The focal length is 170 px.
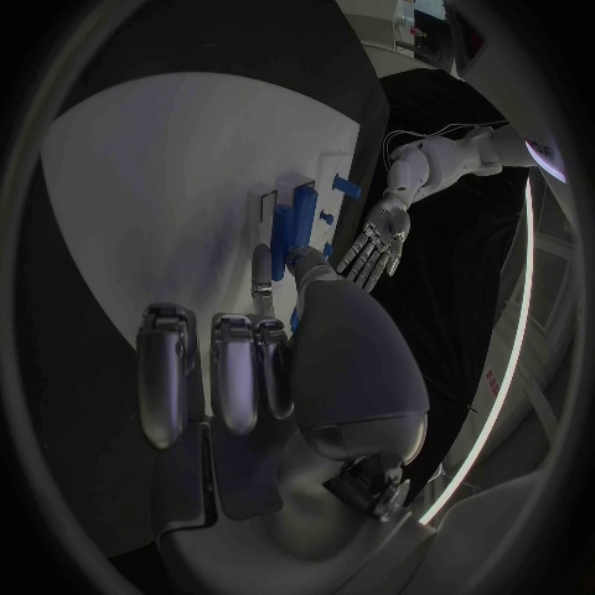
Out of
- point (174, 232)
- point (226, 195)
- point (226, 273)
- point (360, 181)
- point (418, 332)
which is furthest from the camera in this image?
point (418, 332)

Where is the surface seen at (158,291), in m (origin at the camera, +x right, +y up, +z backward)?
(-0.081, 0.002, -0.081)

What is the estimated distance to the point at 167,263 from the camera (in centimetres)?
8.1

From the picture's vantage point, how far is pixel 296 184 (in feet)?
0.441

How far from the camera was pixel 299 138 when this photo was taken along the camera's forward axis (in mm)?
130

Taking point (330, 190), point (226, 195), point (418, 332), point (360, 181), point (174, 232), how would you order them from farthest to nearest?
point (418, 332), point (360, 181), point (330, 190), point (226, 195), point (174, 232)

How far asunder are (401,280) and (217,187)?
3.086 feet

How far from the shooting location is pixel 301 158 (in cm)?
14.7

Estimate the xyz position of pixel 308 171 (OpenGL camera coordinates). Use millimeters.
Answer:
(17, 113, -168)

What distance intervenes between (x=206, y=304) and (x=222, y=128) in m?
0.101

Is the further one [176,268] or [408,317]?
[408,317]

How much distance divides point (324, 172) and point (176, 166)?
0.577 ft

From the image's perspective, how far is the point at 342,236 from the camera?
1.551 feet

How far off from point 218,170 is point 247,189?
2.9 cm

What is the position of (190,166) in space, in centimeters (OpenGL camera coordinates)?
(-5.5, 5.5, -6.9)

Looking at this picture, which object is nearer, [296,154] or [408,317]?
[296,154]

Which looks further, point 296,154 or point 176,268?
point 296,154

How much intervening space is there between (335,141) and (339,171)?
44 millimetres

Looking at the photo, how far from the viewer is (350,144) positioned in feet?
0.768

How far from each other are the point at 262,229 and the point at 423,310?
0.963m

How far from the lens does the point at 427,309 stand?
73.5 cm

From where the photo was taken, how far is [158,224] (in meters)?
0.067

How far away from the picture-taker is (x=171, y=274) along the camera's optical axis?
3.38 inches
